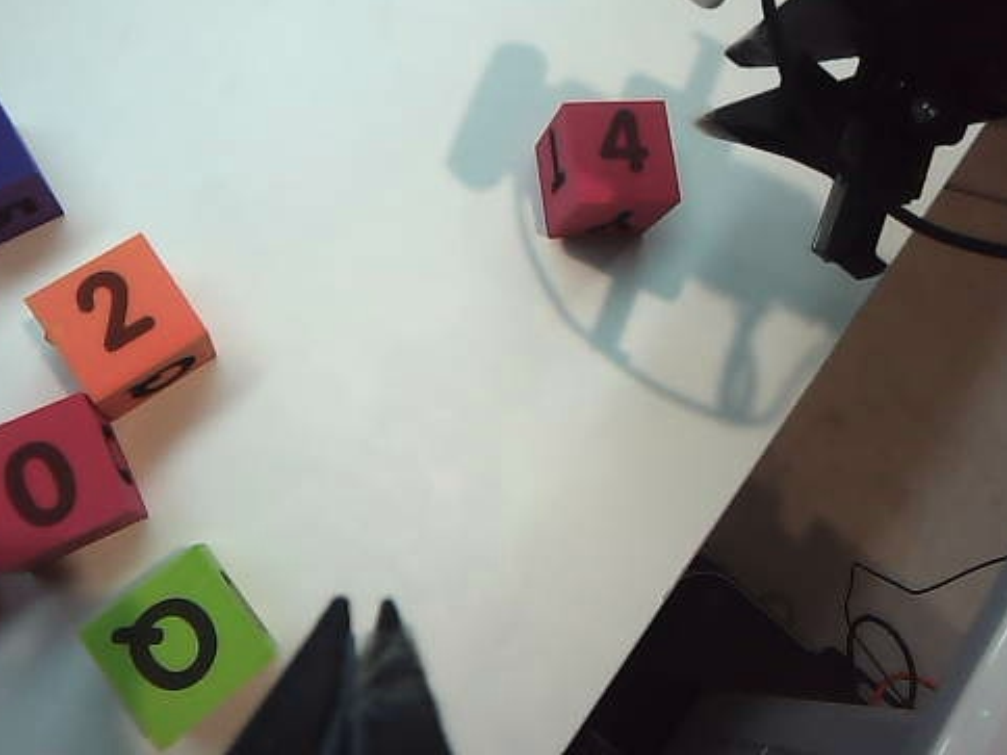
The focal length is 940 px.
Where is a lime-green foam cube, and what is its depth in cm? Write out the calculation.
Position in the image: (179, 645)
Edges: (135, 584), (222, 703)
Apparent span = sqrt((222 - 135)**2 + (703 - 584)**2) = 147 px
Real span ~ 5.3 cm
Depth = focal length * real span / apparent span = 940 * 5.3 / 147 = 33.9 cm
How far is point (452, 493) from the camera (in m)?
0.42
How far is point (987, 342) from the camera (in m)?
1.36
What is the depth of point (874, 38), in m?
0.30
